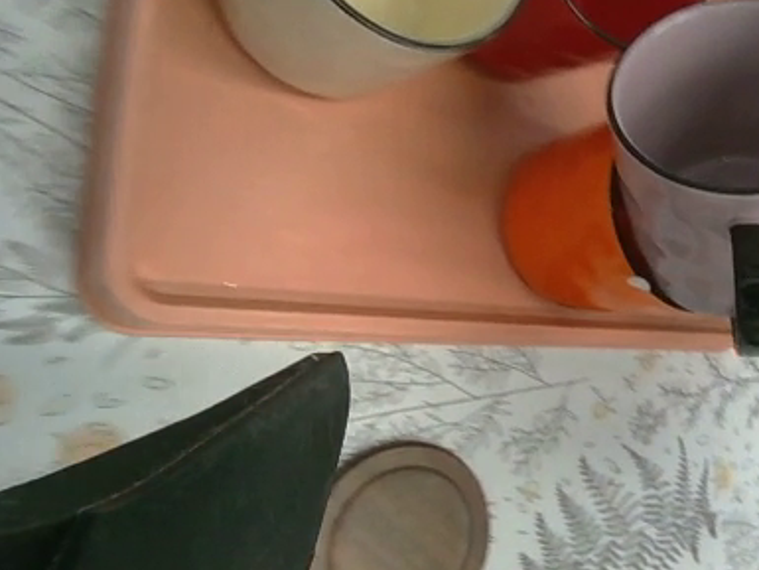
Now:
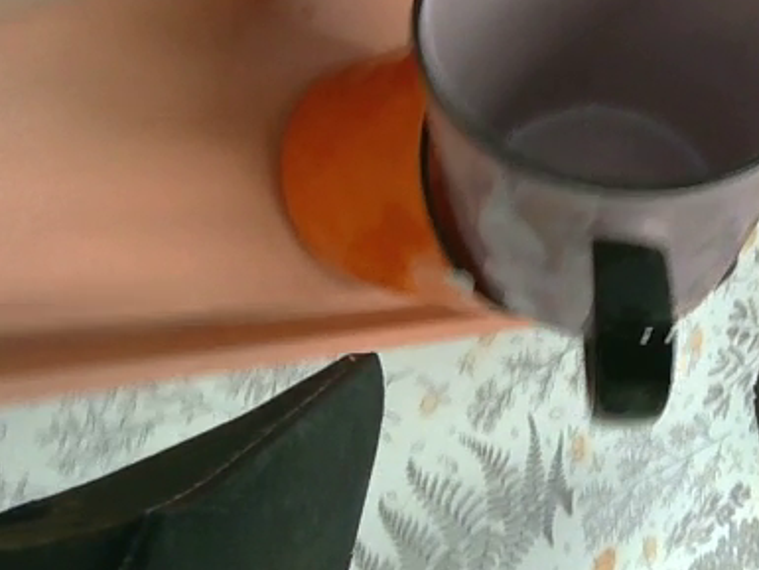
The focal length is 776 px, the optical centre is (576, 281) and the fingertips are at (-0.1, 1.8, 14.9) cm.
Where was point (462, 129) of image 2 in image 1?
[637, 157]
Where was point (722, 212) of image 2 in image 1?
out of view
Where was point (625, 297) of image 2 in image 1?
[754, 260]
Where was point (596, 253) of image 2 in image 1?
[733, 237]
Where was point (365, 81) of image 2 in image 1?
[572, 145]
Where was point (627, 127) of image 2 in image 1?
[755, 169]
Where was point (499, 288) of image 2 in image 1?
[667, 284]
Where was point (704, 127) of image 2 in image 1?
out of view
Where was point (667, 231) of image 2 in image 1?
out of view
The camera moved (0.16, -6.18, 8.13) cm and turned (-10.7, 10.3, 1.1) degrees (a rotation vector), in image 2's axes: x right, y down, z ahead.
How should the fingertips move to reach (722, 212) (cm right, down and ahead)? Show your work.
In image 1: out of view, so can't triangulate
Depth ≈ 16.0 cm
Right of the camera = (x − centre x) × depth / focal length = (722 − 576) × 16.0 / 776 = 3.0 cm
Down from the camera = (y − centre y) × depth / focal length = (212 − 281) × 16.0 / 776 = -1.4 cm
From the fingertips = (right, down, depth) − fingertips = (3.0, -1.4, 16.0) − (-0.1, 1.8, 14.9) = (3.1, -3.2, 1.1) cm
Is that point where the fingertips would close? no
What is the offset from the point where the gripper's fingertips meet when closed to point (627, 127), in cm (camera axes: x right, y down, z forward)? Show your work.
In image 1: (755, 169)
Lens distortion: small
Without the rotation = (755, 169) rotated by (10.7, -10.3, -1.1) degrees = (613, 17)
Parallax in y = 17 − 127 = -110 px
Pixels from centre = 17 − 281 = -264 px
Depth = (focal length × move down − pixels from centre × move ahead) / parallax = (776 × (-6.18) − (-264) × 8.13) / (-110) = (-4795.68 − (-2146.32)) / (-110) = -2649.36 / (-110) = 24.1 cm
Right of the camera = (x − centre x) × depth / focal length = (627 − 576) × 24.1 / 776 = 1.6 cm
Down from the camera = (y − centre y) × depth / focal length = (127 − 281) × 24.1 / 776 = -4.8 cm
From the fingertips = (right, down, depth) − fingertips = (1.6, -4.8, 24.1) − (-0.1, 1.8, 14.9) = (1.7, -6.6, 9.2) cm
Is that point where the fingertips would close? no
